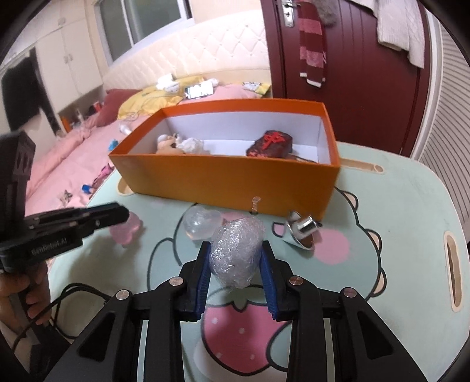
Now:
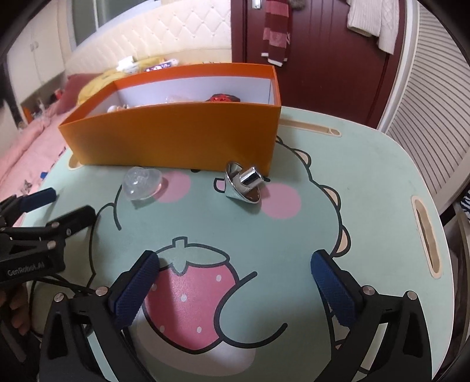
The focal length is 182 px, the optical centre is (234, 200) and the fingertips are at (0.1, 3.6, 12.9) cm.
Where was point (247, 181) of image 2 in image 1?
[304, 229]
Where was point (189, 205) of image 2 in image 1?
[249, 248]
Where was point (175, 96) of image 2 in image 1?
[227, 128]
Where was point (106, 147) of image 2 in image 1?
[161, 182]
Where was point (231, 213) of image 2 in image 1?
[288, 258]
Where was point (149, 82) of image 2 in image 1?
[199, 113]
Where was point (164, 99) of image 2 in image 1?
[216, 132]
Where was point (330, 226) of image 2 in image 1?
[371, 269]
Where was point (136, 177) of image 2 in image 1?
[198, 218]
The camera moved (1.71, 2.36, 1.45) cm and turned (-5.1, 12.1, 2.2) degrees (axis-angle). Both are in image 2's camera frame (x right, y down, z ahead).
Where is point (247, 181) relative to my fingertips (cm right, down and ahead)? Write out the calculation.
Same point in image 1: (304, 229)
Lens distortion: too large to triangulate
Depth ≈ 13.0 cm
Right of the camera = (x - centre x) × depth / focal length = (247 - 234) × 13.0 / 182 = 0.9 cm
Down from the camera = (y - centre y) × depth / focal length = (181 - 200) × 13.0 / 182 = -1.4 cm
From the fingertips = (right, down, depth) - fingertips = (0.9, -1.4, 13.0) - (0.1, 3.6, 12.9) = (0.8, -5.0, 0.1) cm
Between the fingers? no
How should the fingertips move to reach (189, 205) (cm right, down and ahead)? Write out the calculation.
Same point in image 1: (249, 248)
Lens distortion: small
With the camera's turn undone = (249, 248) rotated by (5.1, -12.1, -2.2) degrees = (212, 231)
Disparity in y = 231 - 205 = 26 px
Pixels from centre = 231 - 200 = 31 px
Depth = (focal length × move down - pixels from centre × move ahead) / disparity = (182 × 2.36 - 31 × 1.45) / 26 = (429.52 - 44.95) / 26 = 384.57 / 26 = 14.8 cm
Right of the camera ≈ -3.8 cm
Down from the camera ≈ 0.5 cm
From the fingertips = (right, down, depth) - fingertips = (-3.8, 0.5, 14.8) - (0.1, 3.6, 12.9) = (-3.9, -3.1, 1.9) cm
Between the fingers? no
